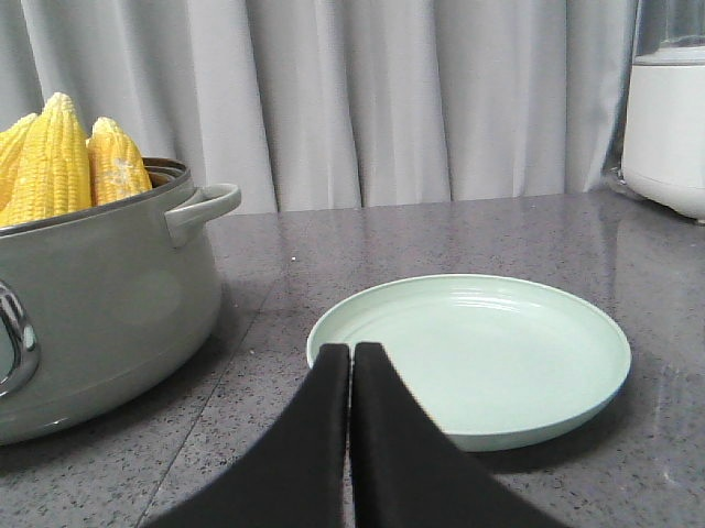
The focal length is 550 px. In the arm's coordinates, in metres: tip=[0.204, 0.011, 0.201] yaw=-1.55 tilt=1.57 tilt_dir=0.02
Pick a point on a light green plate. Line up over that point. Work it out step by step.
Light green plate: pixel (510, 362)
Spot straight below the gripper: below the picture
Error right in the picture ~ 0.098 m
Error up in the picture ~ 0.202 m
Picture right, in the arm's axes = (cos(yaw), sin(yaw)) = (cos(-1.55), sin(-1.55)) = (0.021, -1.000)
Picture up, in the arm's axes = (-sin(yaw), cos(yaw)) = (1.000, 0.021)
Move = error right * picture right + error up * picture up = 0.098 * (0.021, -1.000) + 0.202 * (1.000, 0.021) = (0.204, -0.094) m
Goal = tip + move = (0.204, 0.011) + (0.204, -0.094) = (0.408, -0.083) m
Distance to move = sqrt(0.204**2 + (-0.094)**2) = 0.225 m
Already lined up (within 0.02 m)? 0.225 >= 0.02, so no
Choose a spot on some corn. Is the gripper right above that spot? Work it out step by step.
Corn: pixel (118, 173)
Spot straight below the gripper: below the picture
Error right in the picture ~ -0.175 m
Error up in the picture ~ 0.308 m
Picture right, in the arm's axes = (cos(yaw), sin(yaw)) = (cos(-1.55), sin(-1.55)) = (0.021, -1.000)
Picture up, in the arm's axes = (-sin(yaw), cos(yaw)) = (1.000, 0.021)
Move = error right * picture right + error up * picture up = -0.175 * (0.021, -1.000) + 0.308 * (1.000, 0.021) = (0.304, 0.181) m
Goal = tip + move = (0.204, 0.011) + (0.304, 0.181) = (0.508, 0.192) m
Distance to move = sqrt(0.304**2 + 0.181**2) = 0.354 m
Lined up (within 0.02 m)? 0.354 >= 0.02, so no
